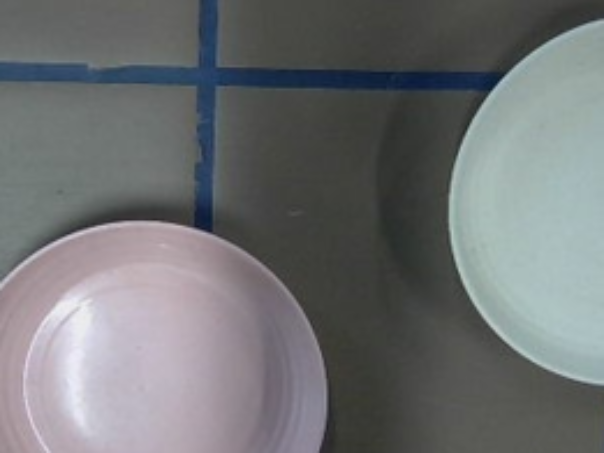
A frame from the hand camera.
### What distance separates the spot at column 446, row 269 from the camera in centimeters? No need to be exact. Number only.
53

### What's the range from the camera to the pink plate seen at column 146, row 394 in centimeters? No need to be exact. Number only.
52

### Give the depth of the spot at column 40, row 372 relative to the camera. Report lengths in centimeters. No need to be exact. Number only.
51

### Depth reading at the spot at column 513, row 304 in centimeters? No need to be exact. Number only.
53

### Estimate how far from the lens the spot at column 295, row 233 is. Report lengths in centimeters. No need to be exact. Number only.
52

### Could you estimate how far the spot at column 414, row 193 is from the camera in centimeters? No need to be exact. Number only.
52

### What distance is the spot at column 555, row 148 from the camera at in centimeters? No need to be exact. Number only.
52

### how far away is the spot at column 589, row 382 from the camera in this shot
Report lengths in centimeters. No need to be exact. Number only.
55

